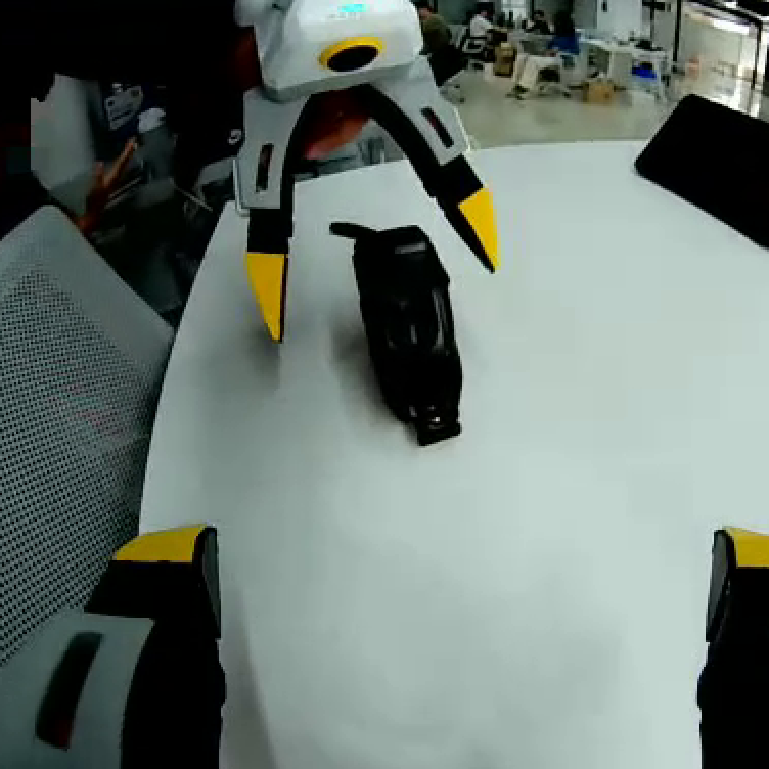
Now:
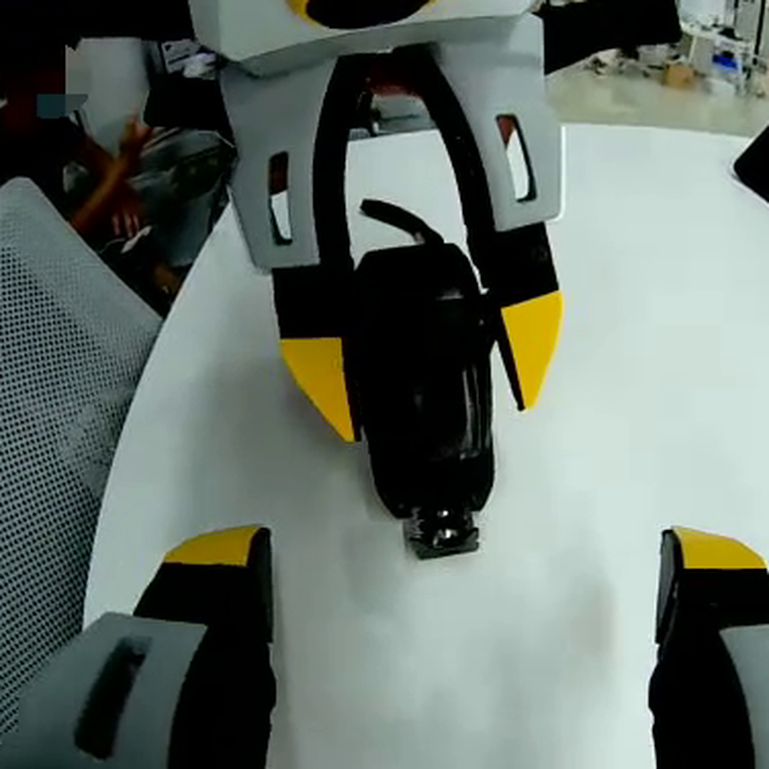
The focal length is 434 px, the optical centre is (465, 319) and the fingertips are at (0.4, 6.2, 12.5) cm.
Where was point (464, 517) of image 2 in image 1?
[447, 407]
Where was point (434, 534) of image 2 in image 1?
[428, 422]
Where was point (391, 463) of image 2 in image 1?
[395, 367]
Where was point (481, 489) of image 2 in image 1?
[455, 385]
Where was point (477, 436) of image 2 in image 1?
[451, 337]
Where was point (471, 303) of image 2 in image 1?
[430, 250]
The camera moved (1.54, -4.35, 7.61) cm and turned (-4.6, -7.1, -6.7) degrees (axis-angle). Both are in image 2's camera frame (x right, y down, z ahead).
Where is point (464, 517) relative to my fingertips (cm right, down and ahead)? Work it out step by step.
Same point in image 1: (447, 407)
Lens distortion: too large to triangulate
Estimated depth ≈ 15.0 cm
Right of the camera ≈ -0.1 cm
Down from the camera ≈ 7.4 cm
From the fingertips = (right, down, depth) − fingertips = (-0.1, 7.4, 15.0) − (0.4, 6.2, 12.5) = (-0.5, 1.2, 2.5) cm
If I closed now, would that point be between the fingertips? no
